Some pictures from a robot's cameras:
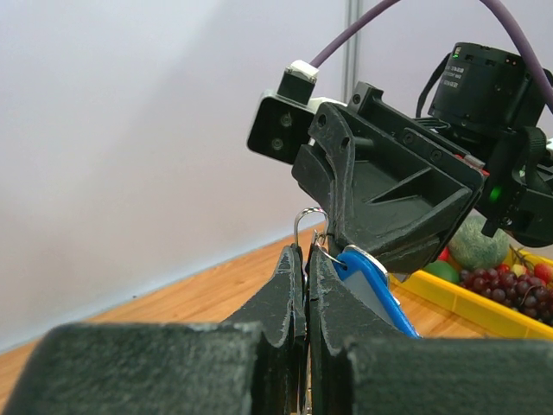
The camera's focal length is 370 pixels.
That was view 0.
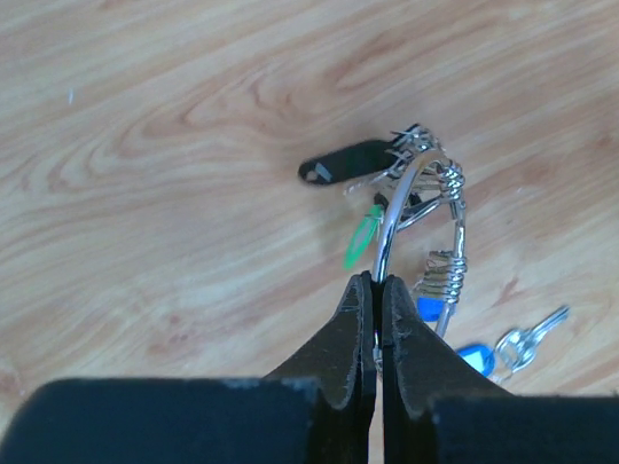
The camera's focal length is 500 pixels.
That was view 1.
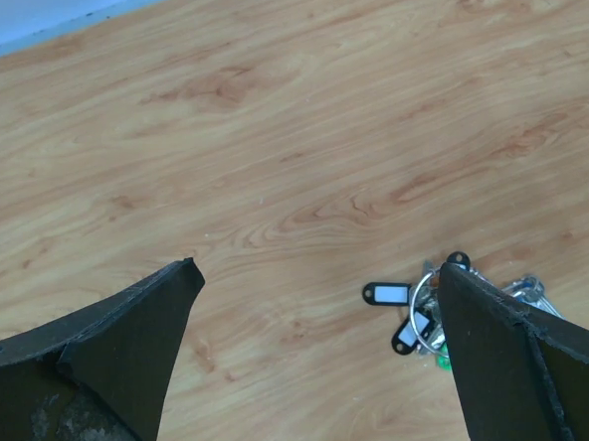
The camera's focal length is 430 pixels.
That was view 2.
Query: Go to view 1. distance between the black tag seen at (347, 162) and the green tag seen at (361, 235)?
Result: about 1.7 inches
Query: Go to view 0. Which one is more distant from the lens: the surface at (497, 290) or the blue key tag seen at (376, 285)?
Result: the surface at (497, 290)
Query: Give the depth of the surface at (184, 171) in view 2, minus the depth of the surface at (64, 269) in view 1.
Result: 7.0 inches
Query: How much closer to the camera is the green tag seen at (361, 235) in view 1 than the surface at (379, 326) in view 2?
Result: 4.5 inches
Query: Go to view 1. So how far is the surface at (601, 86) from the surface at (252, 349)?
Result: about 10.3 inches
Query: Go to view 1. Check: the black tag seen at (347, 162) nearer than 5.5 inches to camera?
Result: no
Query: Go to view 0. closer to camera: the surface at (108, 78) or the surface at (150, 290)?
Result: the surface at (108, 78)
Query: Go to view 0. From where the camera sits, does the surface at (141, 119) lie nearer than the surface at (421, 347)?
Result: no
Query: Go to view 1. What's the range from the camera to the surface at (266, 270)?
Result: about 11.3 inches
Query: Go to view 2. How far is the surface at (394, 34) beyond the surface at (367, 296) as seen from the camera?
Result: about 3.3 inches
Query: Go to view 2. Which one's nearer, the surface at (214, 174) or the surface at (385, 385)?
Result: the surface at (385, 385)
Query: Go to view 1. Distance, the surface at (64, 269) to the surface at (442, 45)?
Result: about 9.5 inches
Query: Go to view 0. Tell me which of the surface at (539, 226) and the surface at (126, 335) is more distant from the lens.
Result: the surface at (539, 226)
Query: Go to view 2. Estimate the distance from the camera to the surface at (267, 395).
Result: about 15.4 inches
